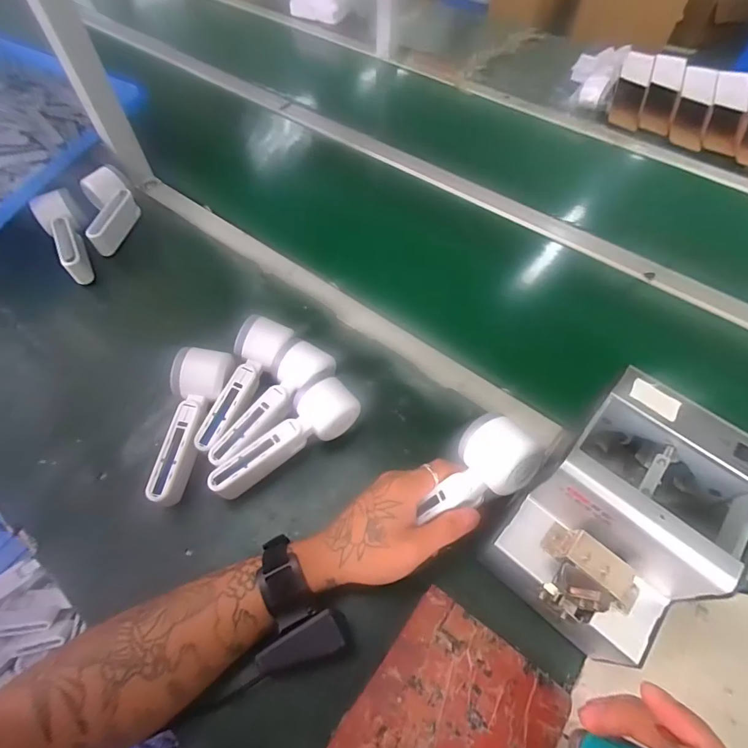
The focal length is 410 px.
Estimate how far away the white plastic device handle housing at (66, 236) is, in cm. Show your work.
Opposite edges: (44, 193), (94, 281)
Real size ≈ 13.5 cm
Apparent size = √((94 - 44)² + (281 - 193)²) = 101 px
Depth = focal length × real size / apparent size = 410 × 13.5 / 101 = 54.8 cm
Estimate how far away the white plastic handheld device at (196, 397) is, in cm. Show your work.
Opposite edges: (211, 349), (150, 501)
Real size ≈ 17.1 cm
Apparent size = √((211 - 150)² + (501 - 349)²) = 164 px
Depth = focal length × real size / apparent size = 410 × 17.1 / 164 = 42.8 cm
